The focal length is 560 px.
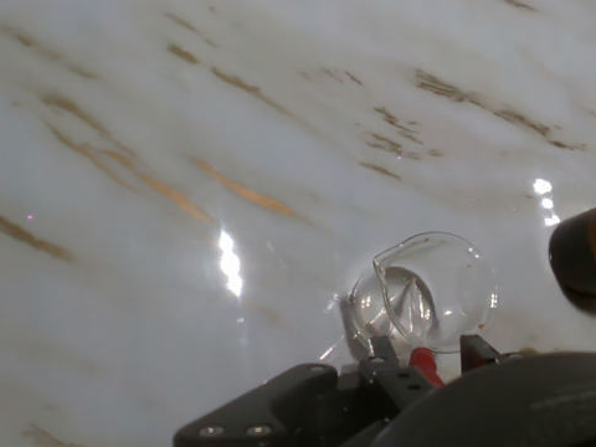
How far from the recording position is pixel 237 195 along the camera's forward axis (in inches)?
13.10

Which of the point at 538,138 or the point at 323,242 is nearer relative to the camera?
the point at 323,242

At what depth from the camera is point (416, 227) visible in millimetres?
348

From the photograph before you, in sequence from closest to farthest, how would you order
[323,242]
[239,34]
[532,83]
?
[323,242] → [239,34] → [532,83]

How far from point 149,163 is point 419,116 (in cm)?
17.3

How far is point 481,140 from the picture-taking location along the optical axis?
37.1cm

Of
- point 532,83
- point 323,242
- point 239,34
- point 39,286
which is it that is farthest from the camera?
point 532,83

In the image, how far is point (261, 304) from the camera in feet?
1.049

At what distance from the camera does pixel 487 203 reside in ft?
1.183

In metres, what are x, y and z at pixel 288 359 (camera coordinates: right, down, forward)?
(-0.005, 0.076, 0.315)

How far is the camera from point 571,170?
1.239 feet

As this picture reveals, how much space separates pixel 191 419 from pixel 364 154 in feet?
0.604

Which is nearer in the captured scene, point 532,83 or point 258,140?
point 258,140

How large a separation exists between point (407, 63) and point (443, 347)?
189 millimetres

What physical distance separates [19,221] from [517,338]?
29.4 cm

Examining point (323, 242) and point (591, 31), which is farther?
point (591, 31)

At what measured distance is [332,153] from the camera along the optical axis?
35.0 cm

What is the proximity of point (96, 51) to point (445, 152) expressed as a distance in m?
0.223

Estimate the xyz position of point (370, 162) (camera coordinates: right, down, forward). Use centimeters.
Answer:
(4.6, -3.9, 35.3)

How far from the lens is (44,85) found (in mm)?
329

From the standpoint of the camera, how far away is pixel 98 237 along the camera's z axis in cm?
31.4

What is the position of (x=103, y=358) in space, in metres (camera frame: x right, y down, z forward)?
(-0.100, 0.070, 0.299)

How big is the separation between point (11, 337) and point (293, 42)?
0.235 metres
